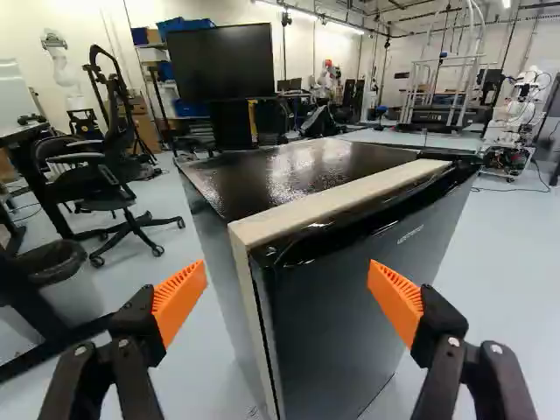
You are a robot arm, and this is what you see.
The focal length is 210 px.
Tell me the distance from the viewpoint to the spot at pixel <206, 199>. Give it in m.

Close to 0.29 metres.

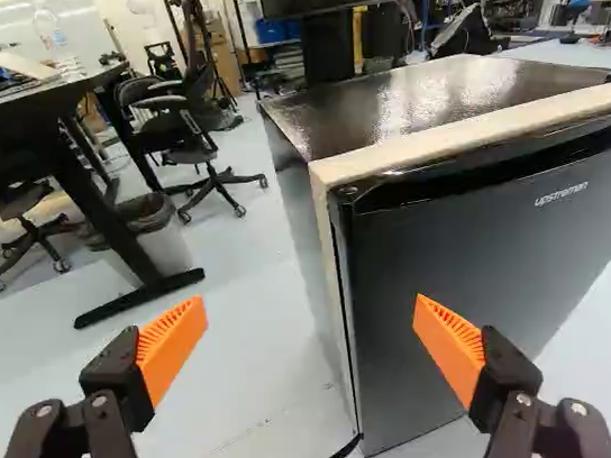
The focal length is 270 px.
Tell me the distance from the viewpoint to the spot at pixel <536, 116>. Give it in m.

Close to 0.27 metres.

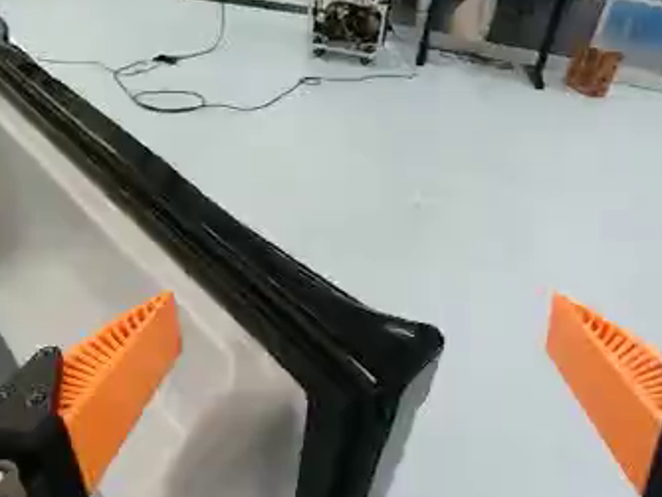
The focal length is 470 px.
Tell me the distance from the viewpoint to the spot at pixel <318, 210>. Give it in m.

Close to 1.75 metres.

